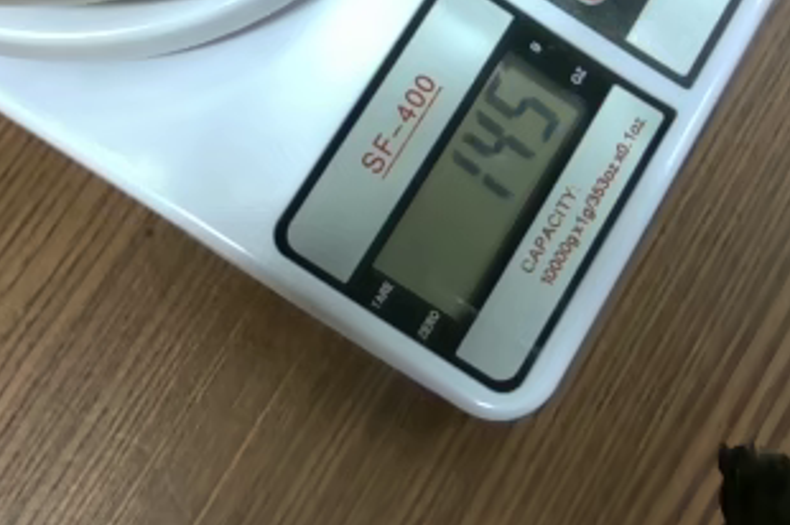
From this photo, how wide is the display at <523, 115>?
Around 2.0 cm.
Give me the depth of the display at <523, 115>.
Around 16.6 cm.
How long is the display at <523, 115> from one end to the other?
Around 5.1 cm.
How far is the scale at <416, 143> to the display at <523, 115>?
Around 2.3 cm.
